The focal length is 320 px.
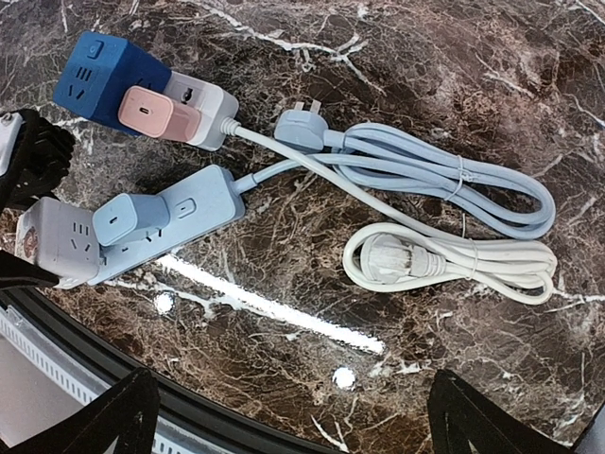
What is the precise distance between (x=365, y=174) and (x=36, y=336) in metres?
0.450

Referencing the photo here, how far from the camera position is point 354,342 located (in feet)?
0.819

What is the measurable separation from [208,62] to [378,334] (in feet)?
0.886

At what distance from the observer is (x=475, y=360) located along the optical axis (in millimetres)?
232

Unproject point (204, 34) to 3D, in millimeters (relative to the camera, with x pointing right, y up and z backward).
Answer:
(-80, 174, -250)

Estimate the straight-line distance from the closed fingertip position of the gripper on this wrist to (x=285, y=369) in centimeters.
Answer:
18.3

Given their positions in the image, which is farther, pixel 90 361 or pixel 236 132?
pixel 90 361

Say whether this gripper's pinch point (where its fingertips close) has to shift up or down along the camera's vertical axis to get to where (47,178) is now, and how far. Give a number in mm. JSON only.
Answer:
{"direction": "up", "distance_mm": 76}

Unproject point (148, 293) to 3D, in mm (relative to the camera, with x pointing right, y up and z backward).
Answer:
(-137, -62, -281)

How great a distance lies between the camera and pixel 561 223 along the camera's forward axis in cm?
20.8

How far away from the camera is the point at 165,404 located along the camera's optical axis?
29.2 centimetres

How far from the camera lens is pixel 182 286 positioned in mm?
273

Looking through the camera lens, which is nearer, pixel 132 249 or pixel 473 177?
pixel 473 177

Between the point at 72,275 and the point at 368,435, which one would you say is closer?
the point at 72,275

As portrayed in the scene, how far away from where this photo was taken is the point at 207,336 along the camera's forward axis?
0.273 meters

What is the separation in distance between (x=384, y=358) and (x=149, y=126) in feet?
0.811

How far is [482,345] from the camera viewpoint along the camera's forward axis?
0.230 meters

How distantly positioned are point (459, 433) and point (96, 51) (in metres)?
0.276

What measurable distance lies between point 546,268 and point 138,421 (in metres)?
0.268

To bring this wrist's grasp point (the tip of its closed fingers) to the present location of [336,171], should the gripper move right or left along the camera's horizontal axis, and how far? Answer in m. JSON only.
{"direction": "right", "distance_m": 0.030}

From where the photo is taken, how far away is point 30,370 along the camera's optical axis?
33.8 centimetres

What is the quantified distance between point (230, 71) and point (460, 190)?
8.08 inches

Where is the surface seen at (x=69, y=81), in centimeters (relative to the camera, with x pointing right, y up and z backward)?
(-16.0, 10.4, -17.7)

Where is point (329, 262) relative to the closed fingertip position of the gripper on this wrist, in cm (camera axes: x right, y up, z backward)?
(2.7, 2.5, -15.4)

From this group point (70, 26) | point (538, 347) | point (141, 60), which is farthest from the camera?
point (70, 26)

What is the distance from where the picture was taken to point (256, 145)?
25.0cm

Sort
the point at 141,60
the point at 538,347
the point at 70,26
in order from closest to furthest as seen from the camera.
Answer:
the point at 141,60, the point at 538,347, the point at 70,26
